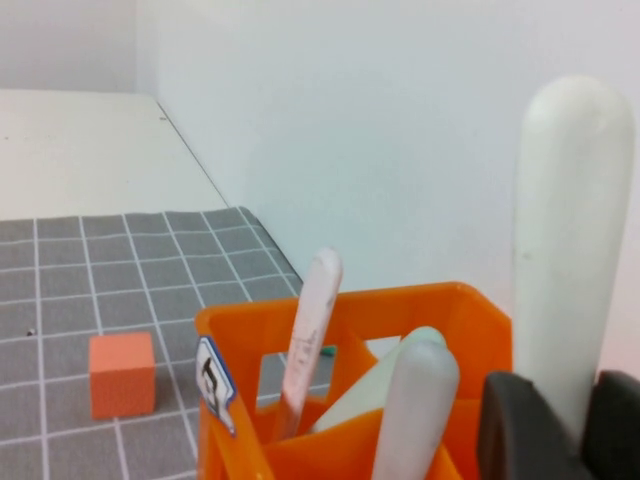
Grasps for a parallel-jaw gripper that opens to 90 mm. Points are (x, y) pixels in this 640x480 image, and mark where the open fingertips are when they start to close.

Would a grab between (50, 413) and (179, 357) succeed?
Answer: Yes

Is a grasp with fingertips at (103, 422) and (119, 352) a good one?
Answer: Yes

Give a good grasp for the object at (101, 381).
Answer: [[70, 389], [171, 380]]

